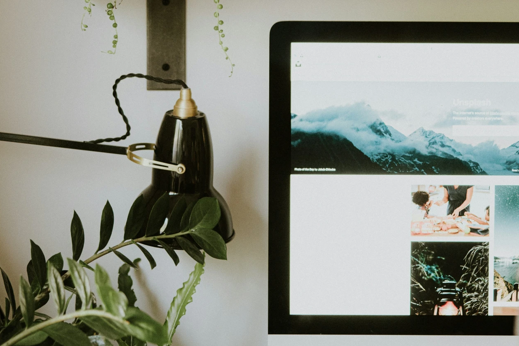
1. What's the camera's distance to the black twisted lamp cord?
Around 148 cm.
